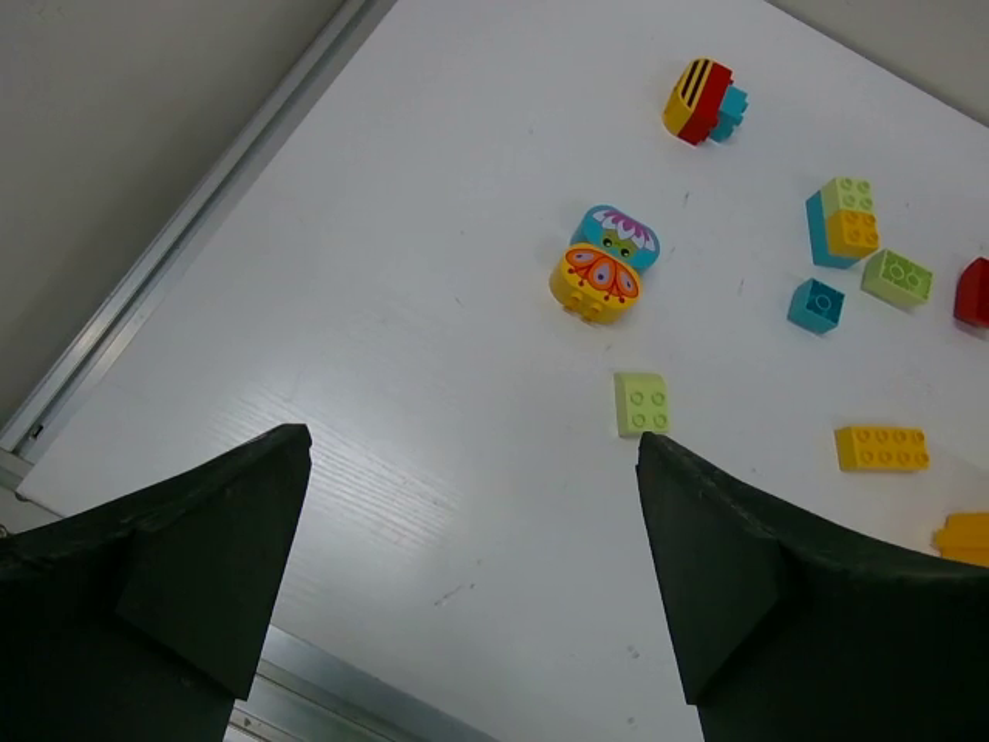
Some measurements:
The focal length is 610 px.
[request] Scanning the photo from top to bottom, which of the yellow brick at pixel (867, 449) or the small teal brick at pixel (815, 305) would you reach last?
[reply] the yellow brick
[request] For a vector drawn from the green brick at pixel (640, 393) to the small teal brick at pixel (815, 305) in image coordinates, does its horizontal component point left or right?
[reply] right
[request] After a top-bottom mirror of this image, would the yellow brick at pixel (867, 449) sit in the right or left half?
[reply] right
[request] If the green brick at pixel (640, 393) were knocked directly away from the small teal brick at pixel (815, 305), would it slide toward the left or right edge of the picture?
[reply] left
